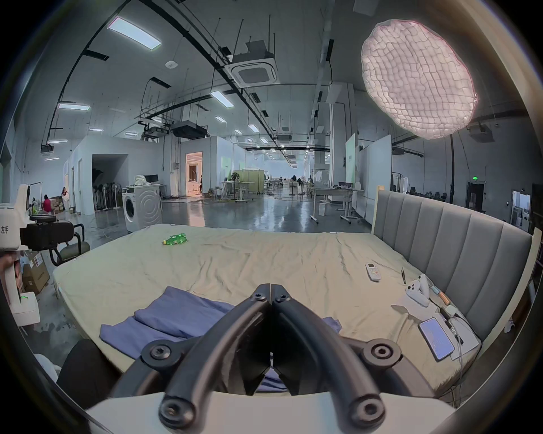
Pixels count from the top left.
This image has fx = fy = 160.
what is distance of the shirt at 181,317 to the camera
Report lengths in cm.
37.1cm.
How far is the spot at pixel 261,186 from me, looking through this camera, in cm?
714.8cm.
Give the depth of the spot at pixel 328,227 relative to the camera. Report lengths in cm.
297.1cm.
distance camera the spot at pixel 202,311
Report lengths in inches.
16.3in.
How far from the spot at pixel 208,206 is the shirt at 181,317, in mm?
5257mm.
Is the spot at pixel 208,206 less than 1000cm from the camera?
Yes.
